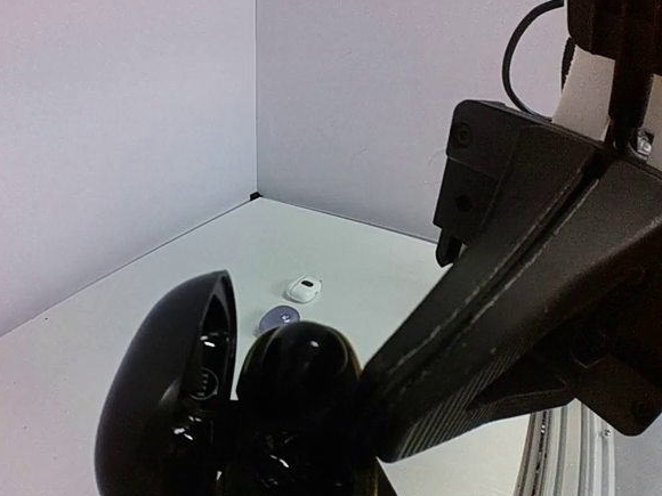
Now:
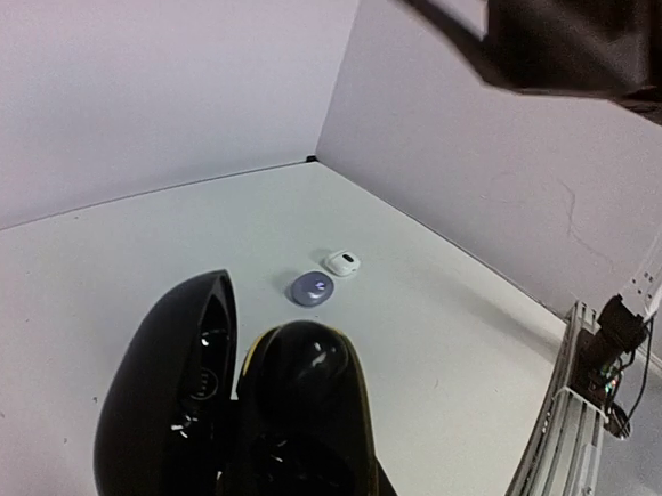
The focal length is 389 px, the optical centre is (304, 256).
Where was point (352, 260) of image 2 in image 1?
[311, 284]
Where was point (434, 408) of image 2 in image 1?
hidden
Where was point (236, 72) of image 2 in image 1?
[156, 136]
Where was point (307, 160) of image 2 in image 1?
[251, 198]
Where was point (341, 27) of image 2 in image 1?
[246, 62]
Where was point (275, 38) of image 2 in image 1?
[184, 92]
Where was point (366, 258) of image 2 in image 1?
[326, 278]
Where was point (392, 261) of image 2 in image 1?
[352, 273]
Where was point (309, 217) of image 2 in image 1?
[263, 253]
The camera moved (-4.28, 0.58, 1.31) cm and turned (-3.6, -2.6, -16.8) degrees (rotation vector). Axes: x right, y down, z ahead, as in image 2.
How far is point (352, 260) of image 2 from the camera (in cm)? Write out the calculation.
In image 1: (311, 284)
Lens distortion: small
With the camera's turn undone = (311, 284) rotated by (3.6, 2.6, 16.8) degrees = (324, 263)
Disparity in x = 324 - 352 = -28 px
Pixels from centre = 324 - 304 = 20 px
Depth = (focal length × move right - pixels from centre × move ahead) / disparity = (389 × (-4.28) - 20 × 1.31) / (-28) = (-1664.92 - 26.2) / (-28) = -1691.12 / (-28) = 60.4 cm
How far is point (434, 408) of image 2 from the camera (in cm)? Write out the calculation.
In image 1: hidden, so can't triangulate
Estimated depth ≈ 41.8 cm
